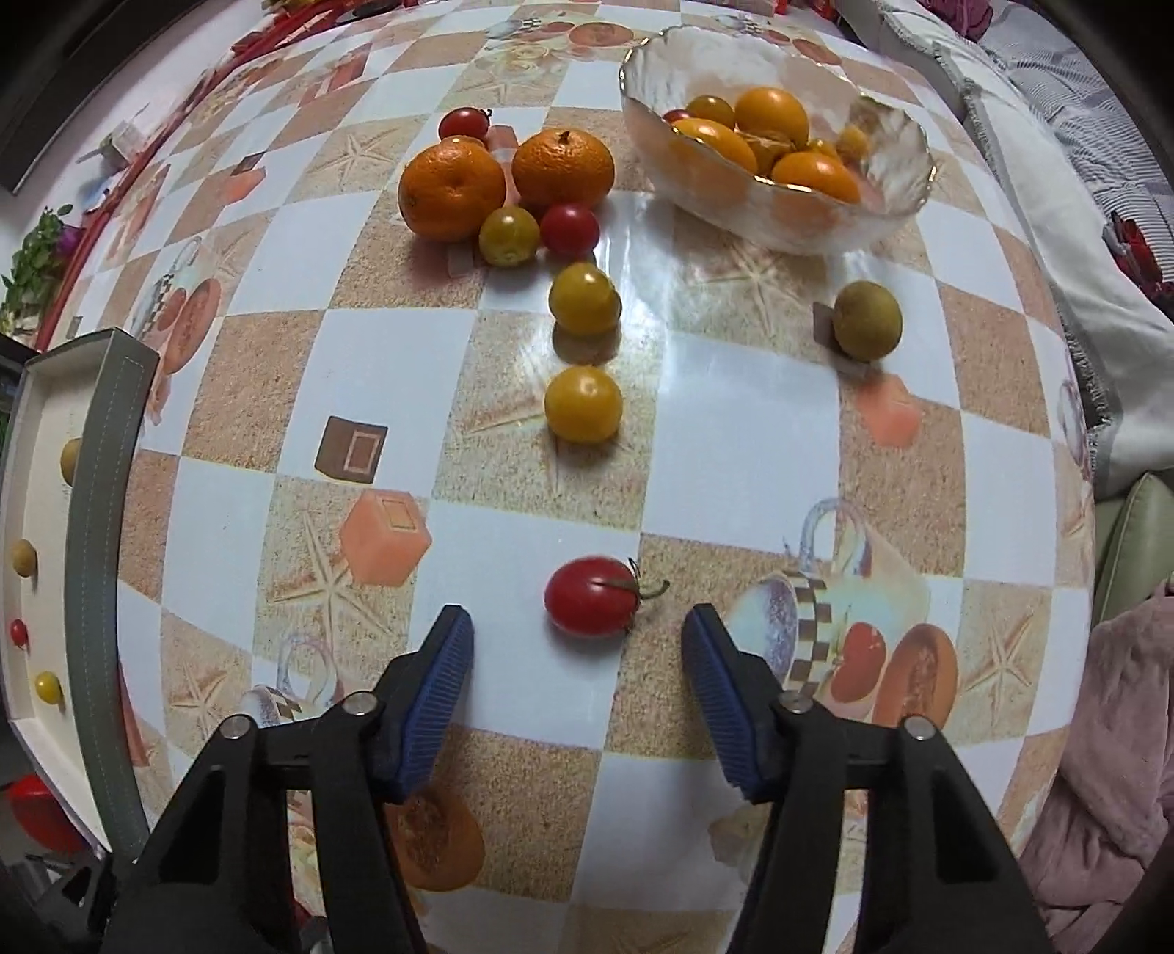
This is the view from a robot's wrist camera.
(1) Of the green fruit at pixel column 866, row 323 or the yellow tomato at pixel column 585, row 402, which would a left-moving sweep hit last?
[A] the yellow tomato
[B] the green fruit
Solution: A
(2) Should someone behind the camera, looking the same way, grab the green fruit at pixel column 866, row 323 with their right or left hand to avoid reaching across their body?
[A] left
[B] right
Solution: B
